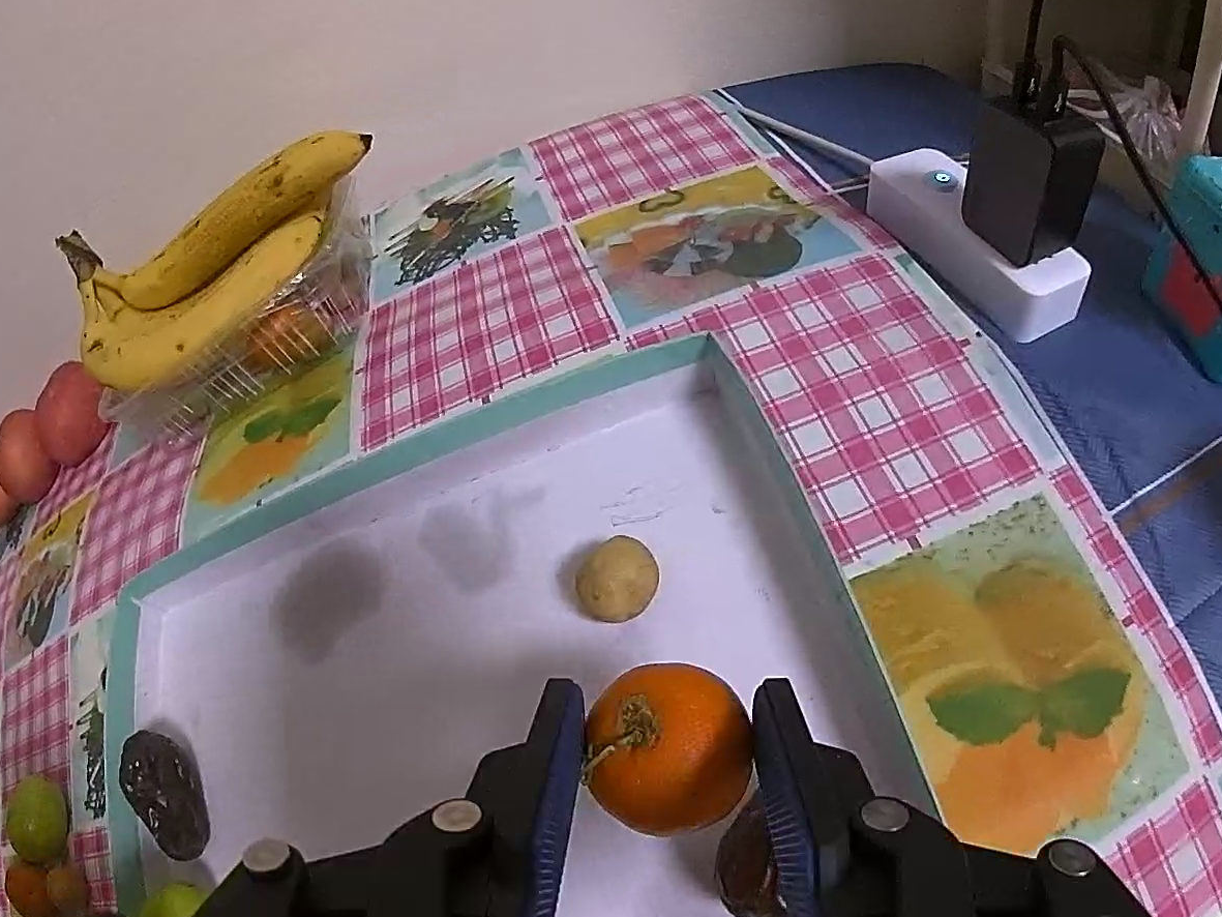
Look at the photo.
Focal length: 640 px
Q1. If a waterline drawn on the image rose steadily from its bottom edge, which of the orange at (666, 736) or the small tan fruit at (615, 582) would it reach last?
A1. the small tan fruit

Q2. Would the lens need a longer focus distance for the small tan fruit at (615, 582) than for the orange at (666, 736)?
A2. yes

